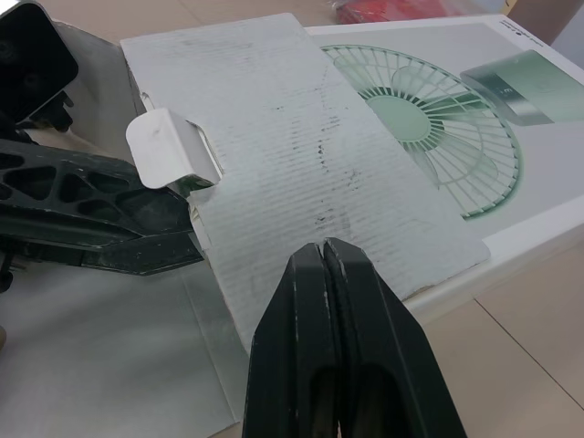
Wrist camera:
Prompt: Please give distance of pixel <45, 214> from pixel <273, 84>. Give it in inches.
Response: roughly 3.4 inches

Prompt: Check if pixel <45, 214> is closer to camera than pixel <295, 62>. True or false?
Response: true

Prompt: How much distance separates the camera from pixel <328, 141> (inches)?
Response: roughly 4.7 inches

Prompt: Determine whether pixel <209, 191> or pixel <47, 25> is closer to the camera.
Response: pixel <209, 191>

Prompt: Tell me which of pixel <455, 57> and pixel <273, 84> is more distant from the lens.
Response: pixel <455, 57>

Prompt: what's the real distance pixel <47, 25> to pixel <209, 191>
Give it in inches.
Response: roughly 3.5 inches

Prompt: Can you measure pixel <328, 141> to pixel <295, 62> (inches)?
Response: roughly 1.7 inches

